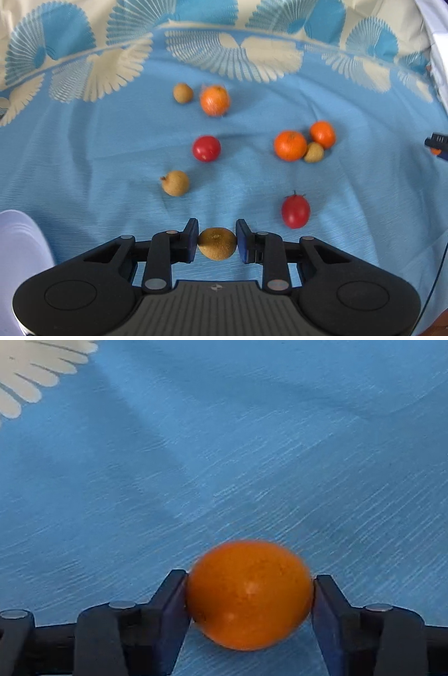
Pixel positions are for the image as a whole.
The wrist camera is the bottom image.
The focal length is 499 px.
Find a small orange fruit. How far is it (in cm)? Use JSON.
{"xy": [249, 594], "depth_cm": 12.3}
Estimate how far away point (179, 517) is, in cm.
19.8
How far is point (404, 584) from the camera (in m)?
0.174
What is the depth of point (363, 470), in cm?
21.8
